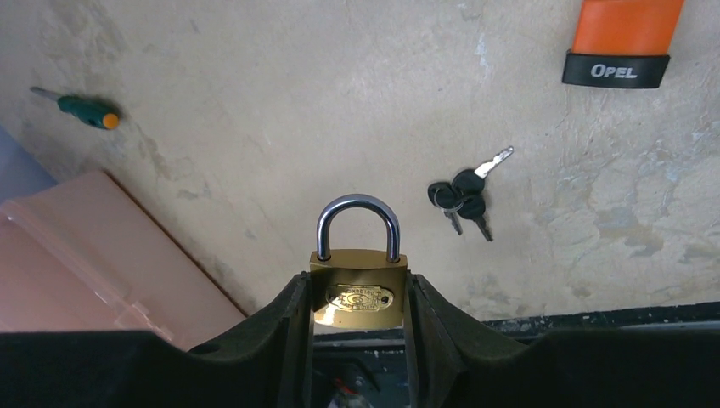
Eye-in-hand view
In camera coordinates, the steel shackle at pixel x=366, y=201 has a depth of 13.2 cm.
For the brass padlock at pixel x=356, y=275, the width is 3.6 cm.
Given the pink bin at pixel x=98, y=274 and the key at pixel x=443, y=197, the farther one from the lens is the pink bin.
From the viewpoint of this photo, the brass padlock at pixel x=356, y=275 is 13.6 cm away.
